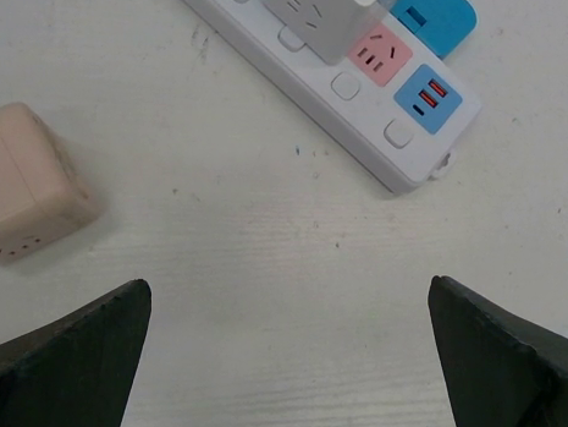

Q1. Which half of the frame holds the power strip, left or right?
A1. right

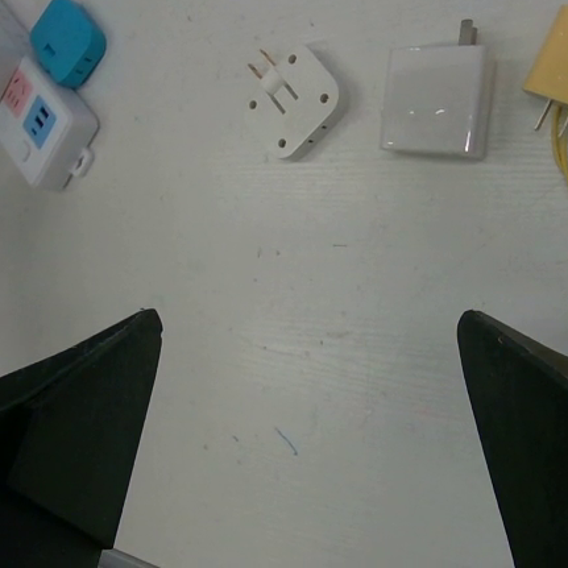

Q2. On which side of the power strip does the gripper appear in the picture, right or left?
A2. right

